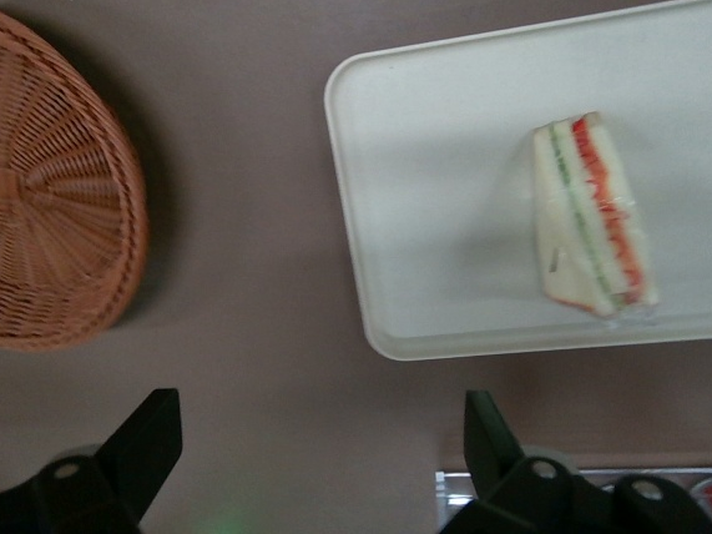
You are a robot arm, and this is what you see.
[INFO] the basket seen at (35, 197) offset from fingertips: left: 274 mm; up: 46 mm; forward: 272 mm
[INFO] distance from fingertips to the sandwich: 241 mm
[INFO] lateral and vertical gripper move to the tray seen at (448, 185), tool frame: right: 82 mm; up: 59 mm
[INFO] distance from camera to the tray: 388 mm
